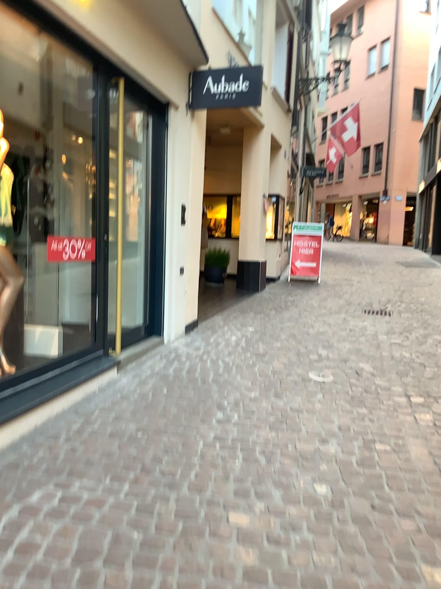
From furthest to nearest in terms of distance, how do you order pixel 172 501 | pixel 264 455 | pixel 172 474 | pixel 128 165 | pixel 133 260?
1. pixel 133 260
2. pixel 128 165
3. pixel 264 455
4. pixel 172 474
5. pixel 172 501

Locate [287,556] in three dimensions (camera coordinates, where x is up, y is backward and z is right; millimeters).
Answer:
(-1027, -1858, 258)

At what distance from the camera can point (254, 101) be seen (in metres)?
4.92

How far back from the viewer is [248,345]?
4.77 meters

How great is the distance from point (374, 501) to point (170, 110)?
3.92 meters

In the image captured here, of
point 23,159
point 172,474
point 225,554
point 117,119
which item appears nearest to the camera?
point 225,554

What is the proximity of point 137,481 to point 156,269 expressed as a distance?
106 inches

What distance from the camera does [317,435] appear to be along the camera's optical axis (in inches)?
114

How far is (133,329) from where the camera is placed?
4.52 metres

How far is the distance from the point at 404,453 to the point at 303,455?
1.98ft

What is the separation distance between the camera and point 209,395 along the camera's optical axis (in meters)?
3.43

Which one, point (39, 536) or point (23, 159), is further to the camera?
point (23, 159)

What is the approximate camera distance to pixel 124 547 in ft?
6.06

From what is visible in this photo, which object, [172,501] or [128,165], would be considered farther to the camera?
[128,165]

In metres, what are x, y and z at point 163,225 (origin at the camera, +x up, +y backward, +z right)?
(0.61, -4.78, -0.56)

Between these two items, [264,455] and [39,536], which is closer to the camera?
[39,536]

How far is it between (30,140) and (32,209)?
485mm

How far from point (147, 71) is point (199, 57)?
1.01 meters

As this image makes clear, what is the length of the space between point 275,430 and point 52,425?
51.4 inches

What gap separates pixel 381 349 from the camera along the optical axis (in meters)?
4.82

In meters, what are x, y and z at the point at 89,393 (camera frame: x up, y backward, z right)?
(-0.71, -3.29, -0.88)

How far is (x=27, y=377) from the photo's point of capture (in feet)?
9.53

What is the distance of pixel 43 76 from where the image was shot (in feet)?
11.7
